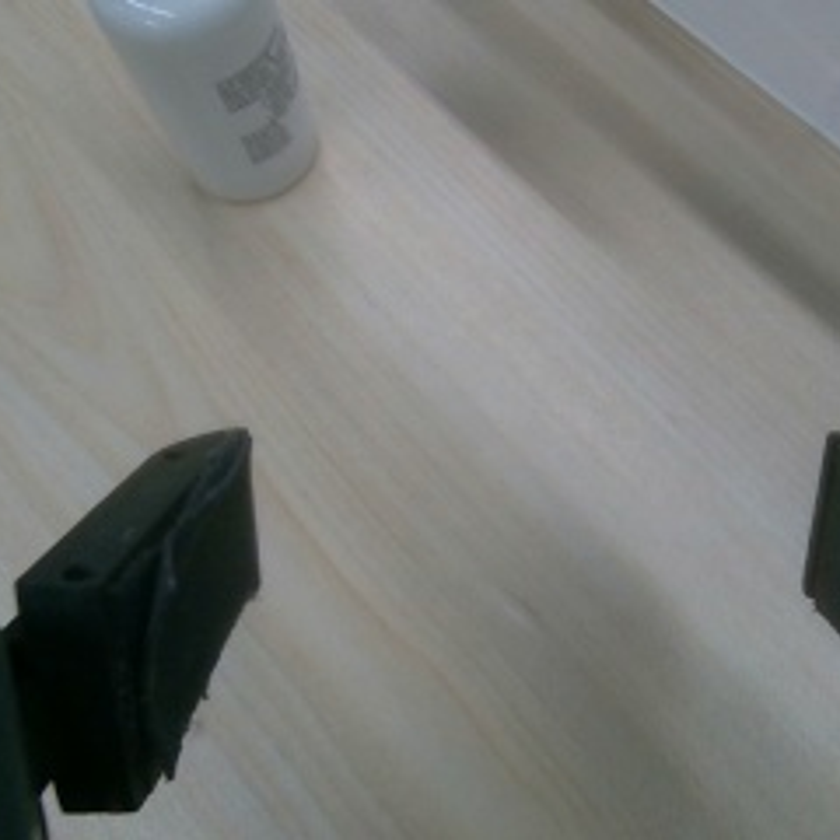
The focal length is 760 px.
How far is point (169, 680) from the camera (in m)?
0.07
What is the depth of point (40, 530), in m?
0.15
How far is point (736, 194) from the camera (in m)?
0.17
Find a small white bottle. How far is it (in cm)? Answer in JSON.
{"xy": [201, 47], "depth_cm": 12.9}
